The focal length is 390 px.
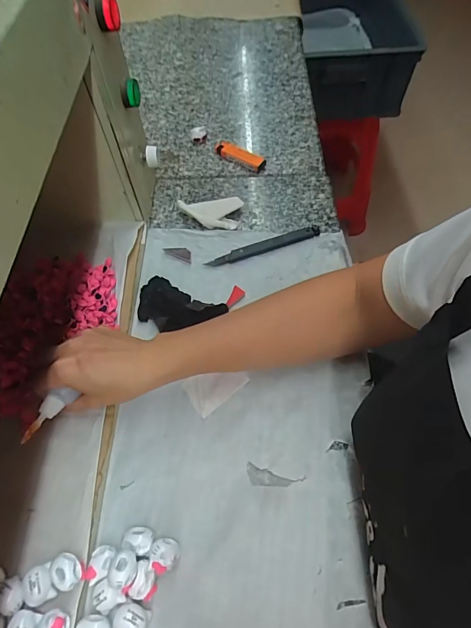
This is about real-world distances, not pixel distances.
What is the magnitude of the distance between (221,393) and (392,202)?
1.687m

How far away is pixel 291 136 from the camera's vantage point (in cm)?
61.7

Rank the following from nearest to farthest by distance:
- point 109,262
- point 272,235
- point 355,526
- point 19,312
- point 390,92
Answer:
point 355,526
point 19,312
point 109,262
point 272,235
point 390,92

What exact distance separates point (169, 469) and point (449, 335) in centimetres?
26.1

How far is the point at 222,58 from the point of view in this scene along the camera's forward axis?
741mm

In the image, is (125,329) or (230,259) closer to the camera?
(125,329)

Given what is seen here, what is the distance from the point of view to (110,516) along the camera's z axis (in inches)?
13.29

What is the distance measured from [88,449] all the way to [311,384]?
0.723 feet

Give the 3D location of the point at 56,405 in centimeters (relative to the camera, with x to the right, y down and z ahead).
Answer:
(-15.3, 7.8, 33.2)

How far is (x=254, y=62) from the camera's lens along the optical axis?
727 mm

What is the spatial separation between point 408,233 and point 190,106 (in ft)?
5.188

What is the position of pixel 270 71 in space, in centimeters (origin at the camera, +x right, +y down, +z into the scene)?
(6.4, -44.5, 71.3)

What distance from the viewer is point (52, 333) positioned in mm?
397

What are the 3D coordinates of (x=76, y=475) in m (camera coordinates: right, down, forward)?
(-0.141, 0.143, 0.345)

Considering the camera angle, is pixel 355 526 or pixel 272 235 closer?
pixel 355 526

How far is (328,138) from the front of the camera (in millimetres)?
1168

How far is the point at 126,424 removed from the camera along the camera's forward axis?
0.373 metres

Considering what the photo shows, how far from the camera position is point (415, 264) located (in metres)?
0.295

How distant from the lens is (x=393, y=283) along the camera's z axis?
1.012 feet

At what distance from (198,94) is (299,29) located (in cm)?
29.5

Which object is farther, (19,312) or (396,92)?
(396,92)

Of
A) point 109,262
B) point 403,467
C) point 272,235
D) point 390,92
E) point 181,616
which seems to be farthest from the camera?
point 390,92

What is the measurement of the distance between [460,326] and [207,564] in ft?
0.875
